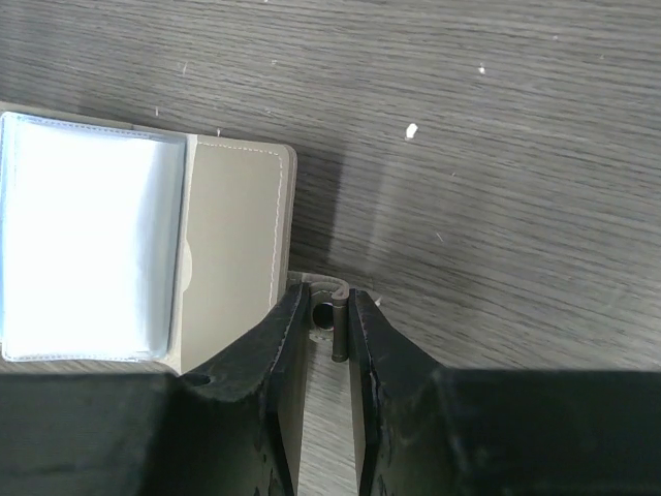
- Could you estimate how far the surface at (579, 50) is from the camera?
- About 13.2 centimetres.
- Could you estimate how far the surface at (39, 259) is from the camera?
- About 17.5 centimetres.
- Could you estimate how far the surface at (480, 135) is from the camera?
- About 14.5 centimetres.
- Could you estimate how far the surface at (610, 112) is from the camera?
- About 13.0 centimetres.
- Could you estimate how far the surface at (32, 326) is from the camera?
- About 18.0 centimetres.
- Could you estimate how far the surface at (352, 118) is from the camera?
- About 16.2 centimetres.
